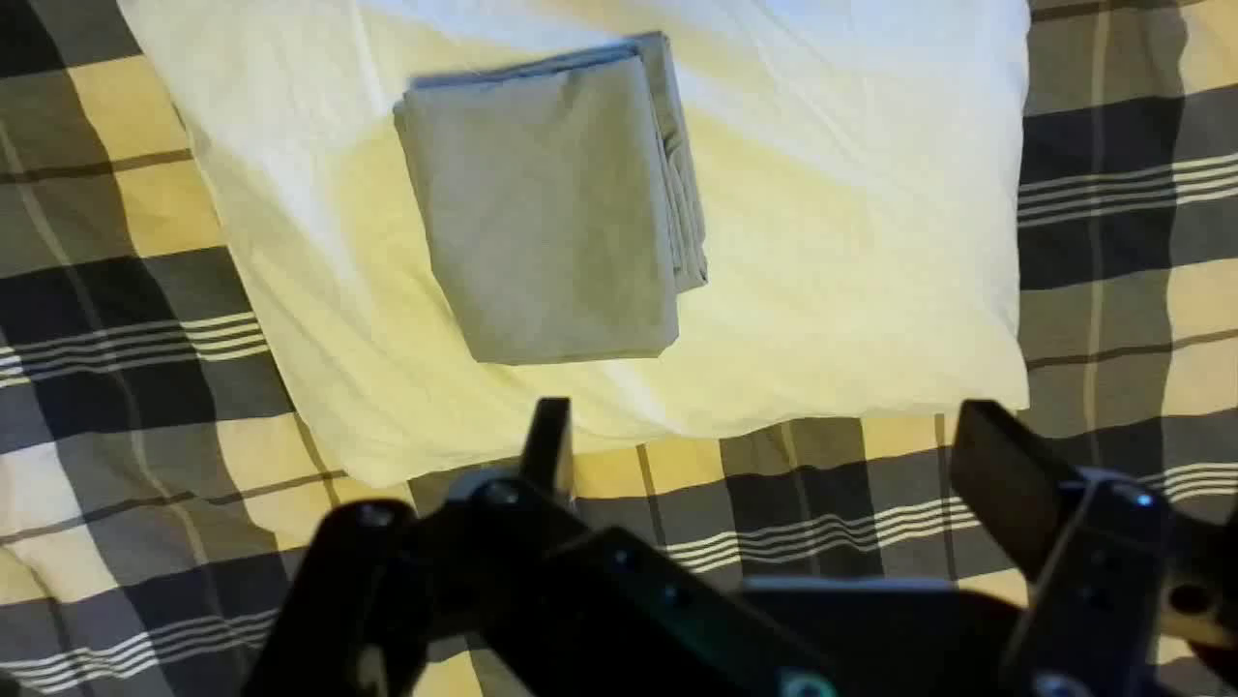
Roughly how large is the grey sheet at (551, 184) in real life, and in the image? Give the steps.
True span ≈ 21.6 cm
Opposite edges: (528, 64), (585, 359)
Span in pixels = sqrt((585 - 528)^2 + (359 - 64)^2) = 300 px
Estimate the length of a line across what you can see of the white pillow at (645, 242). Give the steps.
True span ≈ 63.5 cm
Opposite edges: (229, 242), (1015, 242)
Span in pixels = 1015 - 229 = 786 px
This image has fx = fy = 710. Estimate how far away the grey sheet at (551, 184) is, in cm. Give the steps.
Depth = focal length * true span / span in pixels = 710 * 21.6 / 300 = 51.1 cm
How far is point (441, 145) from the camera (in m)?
0.502
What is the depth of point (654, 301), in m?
0.512
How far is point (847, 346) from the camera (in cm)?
58.4
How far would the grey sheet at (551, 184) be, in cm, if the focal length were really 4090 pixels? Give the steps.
Depth = focal length * true span / span in pixels = 4090 * 21.6 / 300 = 294.5 cm
